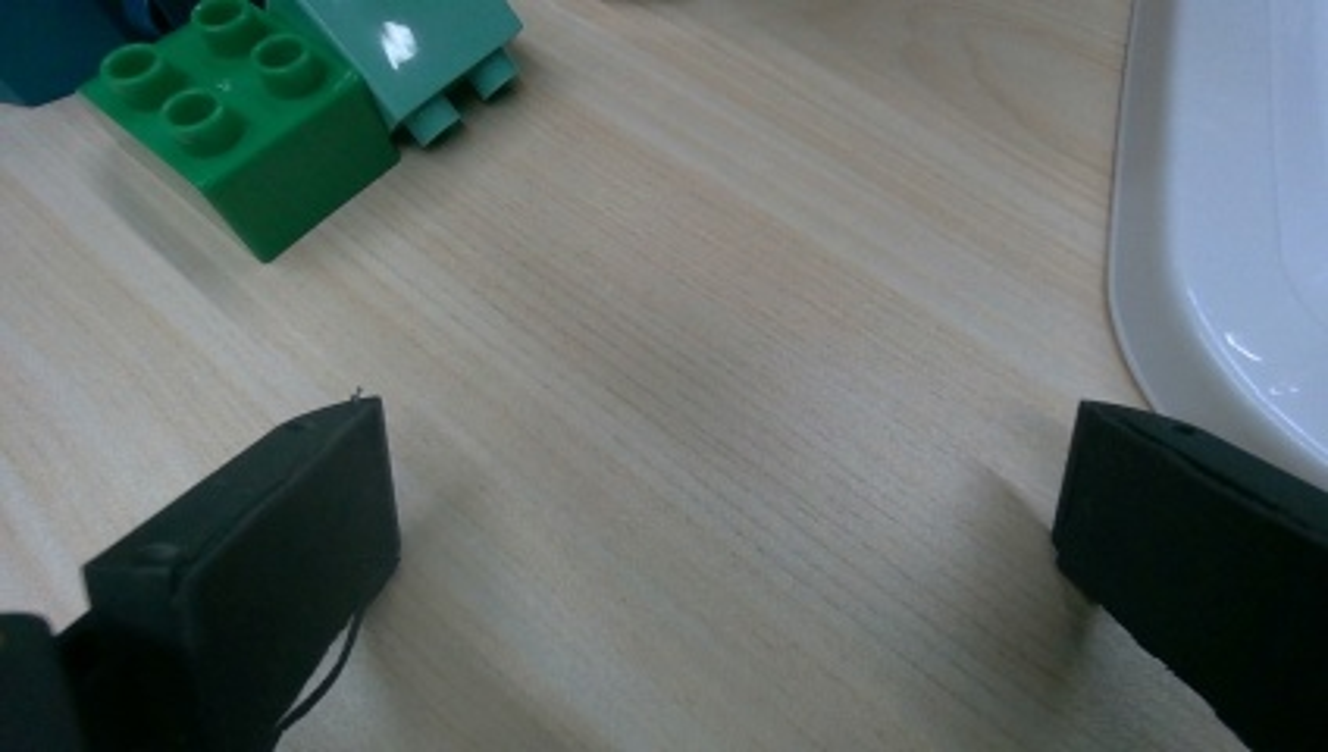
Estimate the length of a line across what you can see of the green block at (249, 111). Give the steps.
Physical span ~ 2.9 cm
Endpoints: (185, 180), (311, 46)
Span in pixels = sqrt((311 - 185)**2 + (180 - 46)**2) = 184 px
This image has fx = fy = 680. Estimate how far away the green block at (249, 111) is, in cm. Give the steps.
Depth = focal length * physical span / span in pixels = 680 * 2.9 / 184 = 10.7 cm
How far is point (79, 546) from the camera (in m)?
0.097
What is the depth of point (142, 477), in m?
0.102
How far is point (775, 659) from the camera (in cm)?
9.0
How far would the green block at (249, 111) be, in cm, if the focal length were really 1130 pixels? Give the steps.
Depth = focal length * physical span / span in pixels = 1130 * 2.9 / 184 = 17.8 cm
